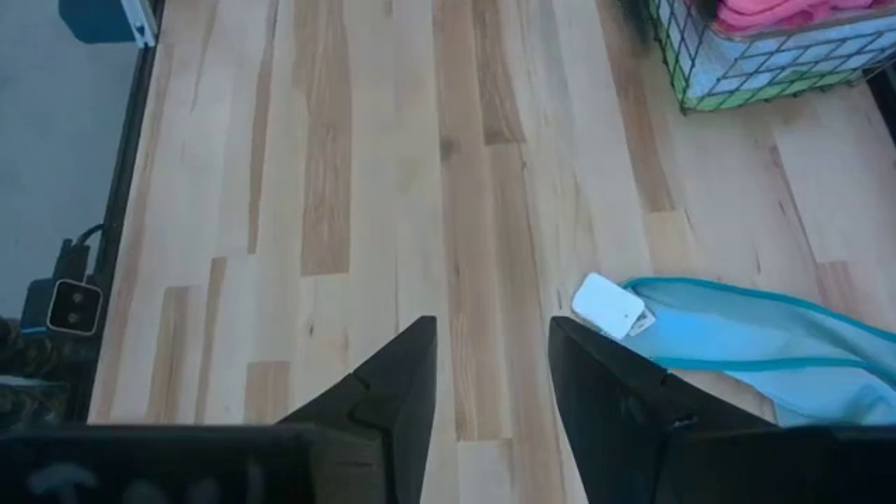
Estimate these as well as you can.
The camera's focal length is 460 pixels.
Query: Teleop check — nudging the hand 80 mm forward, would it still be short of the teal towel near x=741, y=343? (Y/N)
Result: Y.
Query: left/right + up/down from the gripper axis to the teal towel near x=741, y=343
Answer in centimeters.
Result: 20.7 to the right; 12.5 down
